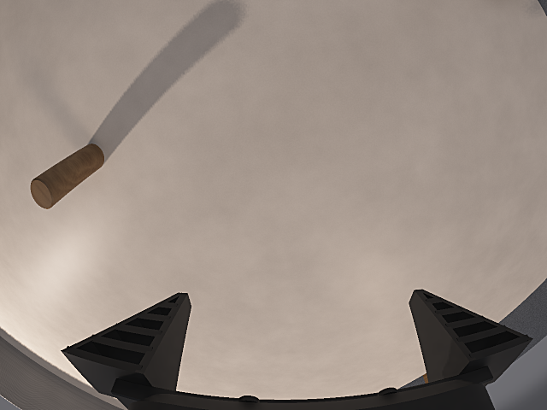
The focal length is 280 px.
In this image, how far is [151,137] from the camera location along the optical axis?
0.642 feet

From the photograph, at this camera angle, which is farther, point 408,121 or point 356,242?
point 356,242

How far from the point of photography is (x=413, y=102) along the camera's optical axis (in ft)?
0.590

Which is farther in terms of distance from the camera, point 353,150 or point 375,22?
point 353,150

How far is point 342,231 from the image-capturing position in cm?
23.6

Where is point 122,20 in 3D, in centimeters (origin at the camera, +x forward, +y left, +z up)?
(15.0, 11.0, 13.5)

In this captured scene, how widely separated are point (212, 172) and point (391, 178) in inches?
5.67

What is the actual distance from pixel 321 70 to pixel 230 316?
26.5cm

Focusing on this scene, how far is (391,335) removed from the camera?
1.052 feet

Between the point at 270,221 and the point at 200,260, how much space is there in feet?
0.265

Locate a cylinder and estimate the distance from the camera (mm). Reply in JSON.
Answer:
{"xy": [66, 175], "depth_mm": 155}

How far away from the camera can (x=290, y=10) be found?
5.98 inches

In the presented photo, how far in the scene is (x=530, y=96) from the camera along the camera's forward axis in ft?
0.541

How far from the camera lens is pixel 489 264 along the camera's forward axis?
262mm

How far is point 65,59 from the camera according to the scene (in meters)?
0.159

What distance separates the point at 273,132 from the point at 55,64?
7.79 inches

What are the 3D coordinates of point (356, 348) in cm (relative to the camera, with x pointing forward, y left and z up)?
(33.4, -11.5, -19.8)

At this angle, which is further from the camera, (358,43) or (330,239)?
(330,239)
